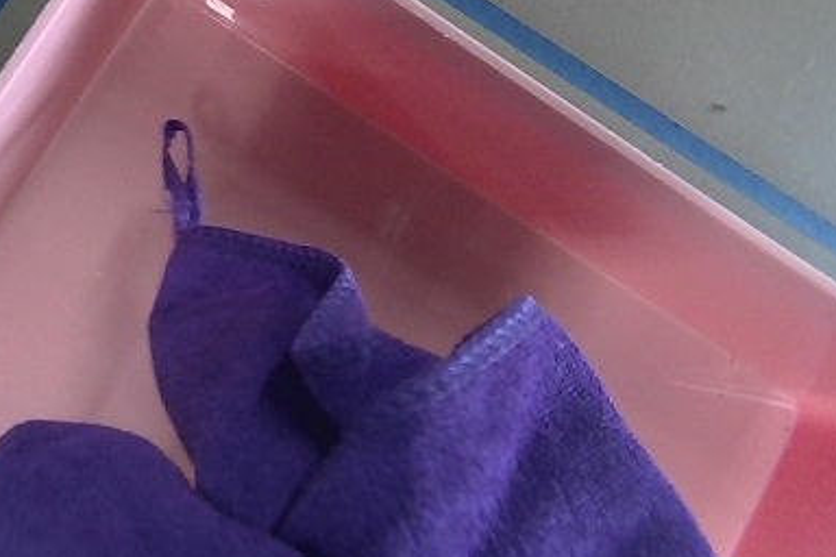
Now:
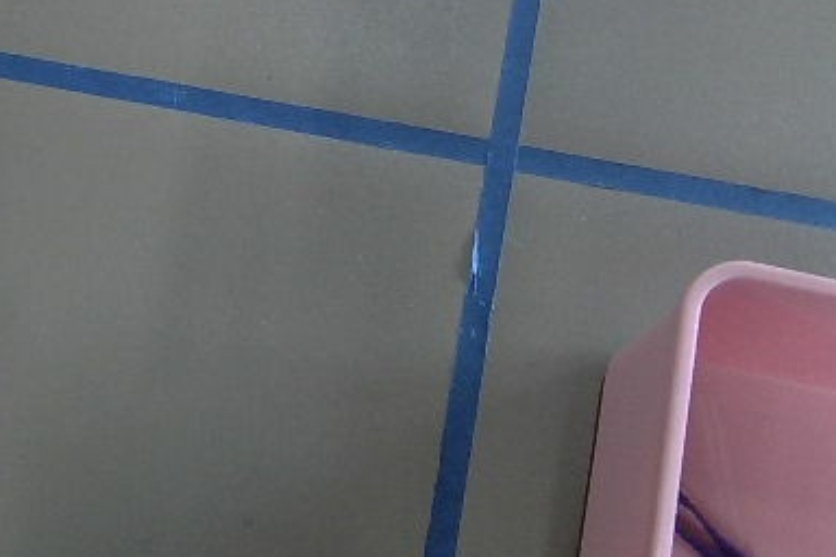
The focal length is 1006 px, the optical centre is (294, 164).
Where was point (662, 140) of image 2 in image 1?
out of view
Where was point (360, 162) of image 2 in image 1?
out of view
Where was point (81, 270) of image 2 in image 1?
out of view
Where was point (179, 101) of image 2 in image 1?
out of view
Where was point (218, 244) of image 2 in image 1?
out of view
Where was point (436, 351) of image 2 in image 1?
out of view
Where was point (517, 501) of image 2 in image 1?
hidden
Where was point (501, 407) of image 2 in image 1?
out of view
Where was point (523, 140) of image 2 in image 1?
out of view
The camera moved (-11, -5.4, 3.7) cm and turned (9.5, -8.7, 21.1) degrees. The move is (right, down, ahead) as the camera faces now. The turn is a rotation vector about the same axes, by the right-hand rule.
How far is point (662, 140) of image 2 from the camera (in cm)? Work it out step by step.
Same point in image 1: out of view, so can't triangulate
Estimated depth ≈ 35.7 cm
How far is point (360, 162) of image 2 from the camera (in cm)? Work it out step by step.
Same point in image 1: out of view, so can't triangulate
Estimated depth ≈ 35.9 cm
